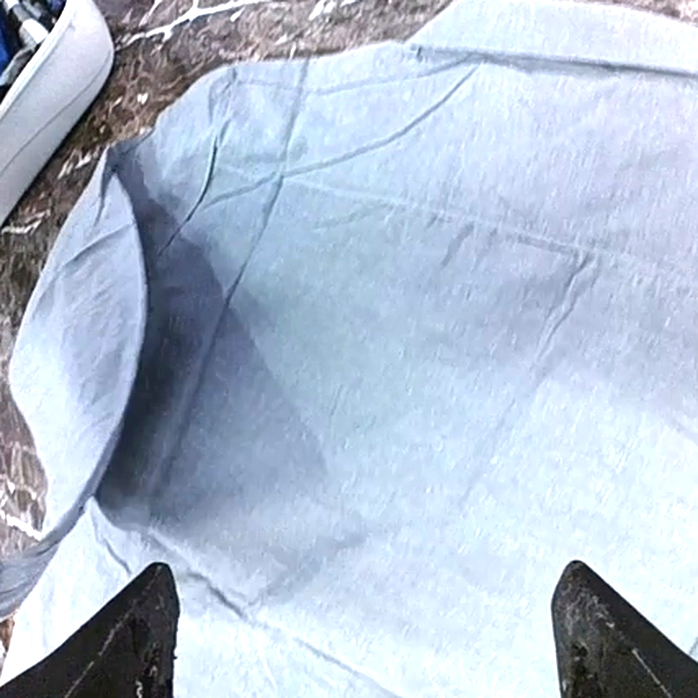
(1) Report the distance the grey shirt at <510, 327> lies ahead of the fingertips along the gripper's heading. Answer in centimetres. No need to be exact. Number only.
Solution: 14
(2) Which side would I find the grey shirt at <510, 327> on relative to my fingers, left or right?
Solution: right
